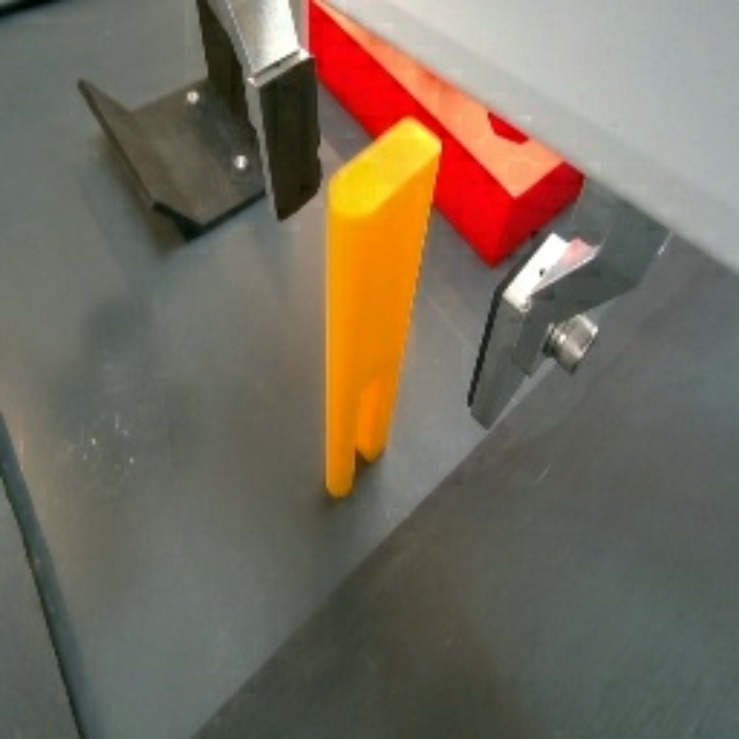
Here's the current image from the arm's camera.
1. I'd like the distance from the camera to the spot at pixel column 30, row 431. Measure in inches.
It's roughly 9.7 inches from the lens.
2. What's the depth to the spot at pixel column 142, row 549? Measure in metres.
Close to 0.226 metres.
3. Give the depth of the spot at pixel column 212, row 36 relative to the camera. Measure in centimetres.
Around 34.5 centimetres.
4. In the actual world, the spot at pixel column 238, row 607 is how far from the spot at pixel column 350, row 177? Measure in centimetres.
Estimated: 16.7 centimetres.
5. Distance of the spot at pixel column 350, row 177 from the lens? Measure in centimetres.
It's about 12.5 centimetres away.
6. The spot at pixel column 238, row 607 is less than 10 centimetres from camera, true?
no
